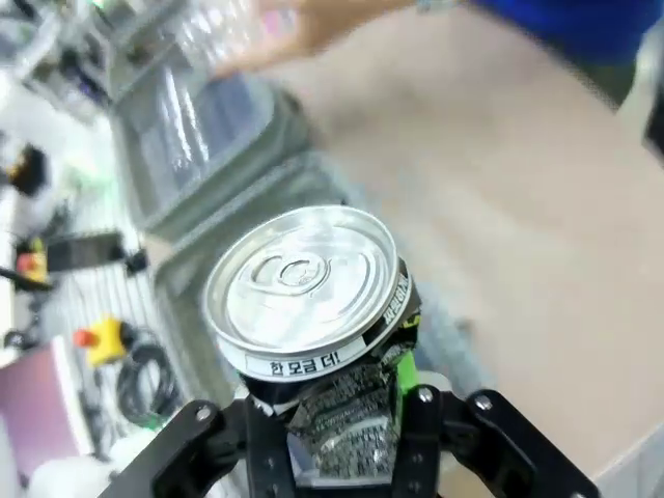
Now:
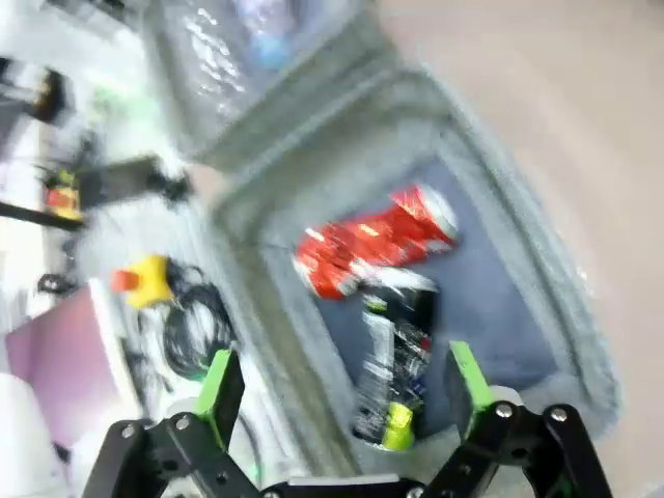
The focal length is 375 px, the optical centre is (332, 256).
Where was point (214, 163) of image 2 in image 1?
[162, 234]
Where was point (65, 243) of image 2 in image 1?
[32, 304]
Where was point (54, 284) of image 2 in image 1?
[19, 341]
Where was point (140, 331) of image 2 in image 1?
[96, 386]
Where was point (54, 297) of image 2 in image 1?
[19, 352]
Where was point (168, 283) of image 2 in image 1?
[122, 342]
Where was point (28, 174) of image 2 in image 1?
[2, 239]
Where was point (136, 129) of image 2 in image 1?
[102, 205]
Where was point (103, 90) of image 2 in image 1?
[76, 168]
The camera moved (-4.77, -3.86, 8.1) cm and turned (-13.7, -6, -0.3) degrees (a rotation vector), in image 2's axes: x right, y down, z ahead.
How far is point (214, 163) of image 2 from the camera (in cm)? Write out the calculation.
Same point in image 1: (162, 234)
Lens distortion: too large to triangulate
Estimated depth ≈ 33.1 cm
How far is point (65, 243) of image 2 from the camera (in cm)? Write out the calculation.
Same point in image 1: (32, 304)
Lens distortion: too large to triangulate
Estimated depth ≈ 75.7 cm
